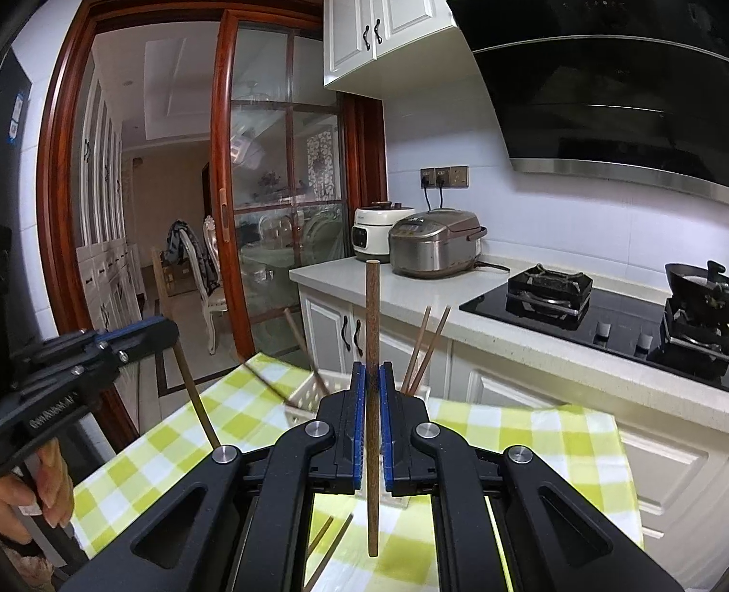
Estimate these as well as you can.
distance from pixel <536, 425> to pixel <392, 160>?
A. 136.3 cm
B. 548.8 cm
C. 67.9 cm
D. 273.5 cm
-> A. 136.3 cm
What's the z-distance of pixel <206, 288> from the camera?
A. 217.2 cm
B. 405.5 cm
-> A. 217.2 cm
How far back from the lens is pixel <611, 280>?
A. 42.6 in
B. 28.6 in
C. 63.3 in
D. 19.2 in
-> B. 28.6 in
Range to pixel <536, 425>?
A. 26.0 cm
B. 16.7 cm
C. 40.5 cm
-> C. 40.5 cm
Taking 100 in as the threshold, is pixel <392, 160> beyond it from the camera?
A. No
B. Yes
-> A. No
